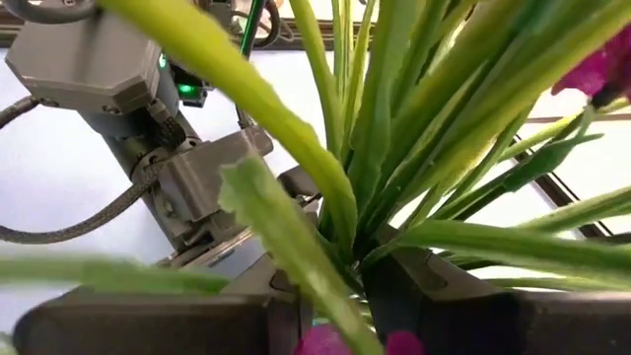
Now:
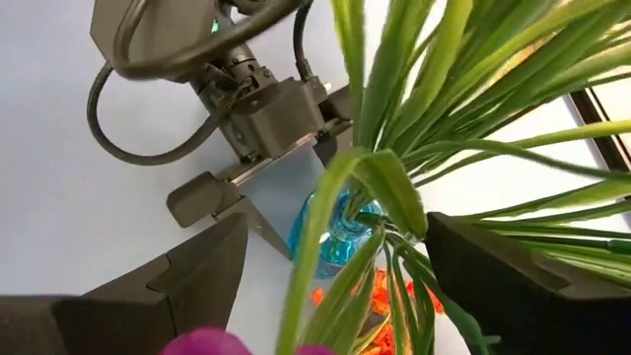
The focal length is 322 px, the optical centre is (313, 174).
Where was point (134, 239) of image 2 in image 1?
out of view
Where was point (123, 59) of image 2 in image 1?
moved
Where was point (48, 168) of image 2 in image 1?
out of view
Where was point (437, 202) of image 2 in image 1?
hidden
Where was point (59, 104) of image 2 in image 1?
out of view
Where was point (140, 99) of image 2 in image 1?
[38, 202]
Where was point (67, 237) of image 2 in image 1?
out of view
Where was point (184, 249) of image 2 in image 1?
on the gripper
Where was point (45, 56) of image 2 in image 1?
out of view
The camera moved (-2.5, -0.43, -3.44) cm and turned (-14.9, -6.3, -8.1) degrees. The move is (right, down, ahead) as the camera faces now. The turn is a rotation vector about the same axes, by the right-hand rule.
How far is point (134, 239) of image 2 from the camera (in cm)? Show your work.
In image 1: out of view, so can't triangulate
Depth by eye ≈ 27.1 cm
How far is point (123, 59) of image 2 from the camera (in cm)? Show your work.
In image 1: it moved, so can't triangulate
Depth by eye ≈ 15.6 cm
